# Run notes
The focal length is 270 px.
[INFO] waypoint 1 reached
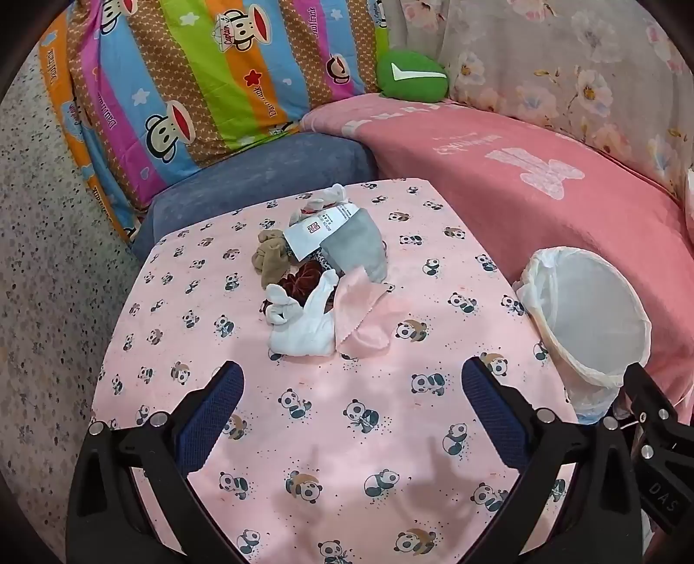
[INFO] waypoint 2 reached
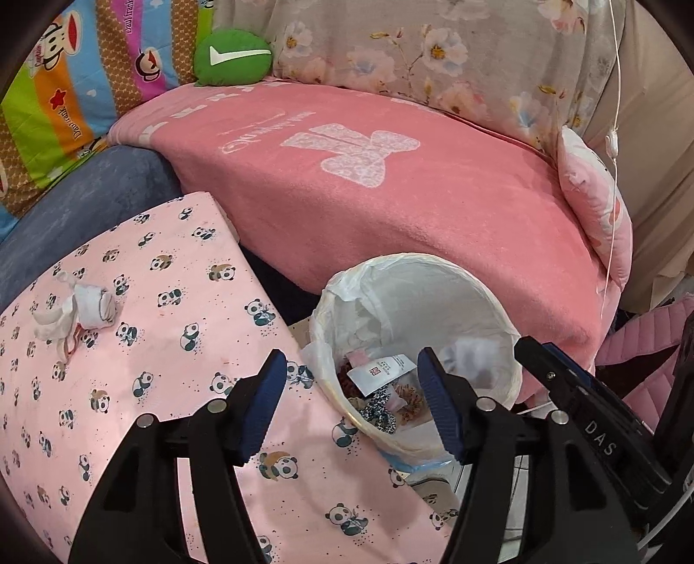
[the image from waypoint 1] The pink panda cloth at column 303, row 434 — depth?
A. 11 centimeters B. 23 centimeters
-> B
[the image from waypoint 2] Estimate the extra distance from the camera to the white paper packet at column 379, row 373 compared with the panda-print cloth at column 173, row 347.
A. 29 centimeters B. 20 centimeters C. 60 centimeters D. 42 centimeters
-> B
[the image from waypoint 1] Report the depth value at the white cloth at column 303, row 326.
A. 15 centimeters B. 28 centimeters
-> B
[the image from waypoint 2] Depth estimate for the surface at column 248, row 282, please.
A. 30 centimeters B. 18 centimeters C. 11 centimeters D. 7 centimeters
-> A
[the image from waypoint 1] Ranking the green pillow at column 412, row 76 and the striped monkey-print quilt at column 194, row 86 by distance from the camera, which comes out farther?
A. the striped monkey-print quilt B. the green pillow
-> B
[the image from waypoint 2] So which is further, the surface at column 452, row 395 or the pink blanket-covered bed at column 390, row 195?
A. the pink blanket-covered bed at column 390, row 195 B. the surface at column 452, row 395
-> A
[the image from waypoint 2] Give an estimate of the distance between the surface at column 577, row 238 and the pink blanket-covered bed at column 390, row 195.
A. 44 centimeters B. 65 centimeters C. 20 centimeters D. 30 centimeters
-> A
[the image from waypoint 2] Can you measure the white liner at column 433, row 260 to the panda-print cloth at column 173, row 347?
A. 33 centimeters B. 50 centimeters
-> A
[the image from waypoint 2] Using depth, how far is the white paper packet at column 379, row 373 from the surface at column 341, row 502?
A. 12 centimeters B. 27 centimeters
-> B
